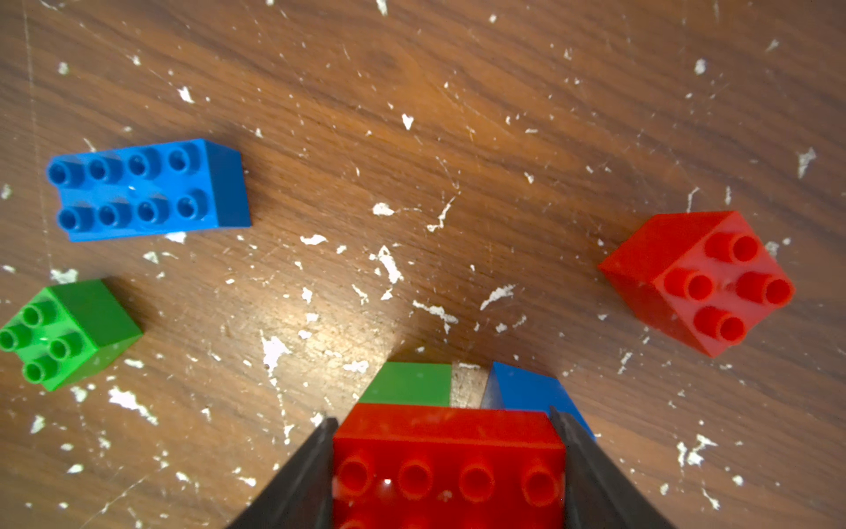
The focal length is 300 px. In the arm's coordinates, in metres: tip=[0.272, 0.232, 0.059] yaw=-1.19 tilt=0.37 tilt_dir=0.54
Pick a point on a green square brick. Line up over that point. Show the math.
Green square brick: pixel (418, 384)
Spot straight below the gripper: (438, 436)
Gap right in the image ≈ -0.009 m
Gap up in the image ≈ 0.006 m
Image right, in the arm's axes = (cos(yaw), sin(yaw)) = (cos(-1.19), sin(-1.19)) = (0.372, -0.928)
Image up, in the arm's axes = (-sin(yaw), cos(yaw)) = (0.928, 0.372)
Move = gap right · image right + gap up · image up = -0.009 · (0.372, -0.928) + 0.006 · (0.928, 0.372) = (0.002, 0.011) m
Goal = tip + move = (0.272, 0.232) + (0.002, 0.011) = (0.274, 0.243) m
Length of the move = √(0.002² + 0.011²) = 0.011 m
Lined up to begin with (within 0.02 m)? 0.011 < 0.02, so yes
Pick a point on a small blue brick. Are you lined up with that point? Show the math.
Small blue brick: pixel (163, 188)
Spot straight below the gripper: (438, 436)
Gap right in the image ≈ -0.108 m
Gap up in the image ≈ 0.075 m
Image right, in the arm's axes = (cos(yaw), sin(yaw)) = (cos(-1.19), sin(-1.19)) = (0.372, -0.928)
Image up, in the arm's axes = (-sin(yaw), cos(yaw)) = (0.928, 0.372)
Move = gap right · image right + gap up · image up = -0.108 · (0.372, -0.928) + 0.075 · (0.928, 0.372) = (0.029, 0.128) m
Goal = tip + move = (0.272, 0.232) + (0.029, 0.128) = (0.301, 0.360) m
Length of the move = √(0.029² + 0.128²) = 0.131 m
Lined up (within 0.02 m)? 0.131 ≥ 0.02, so no
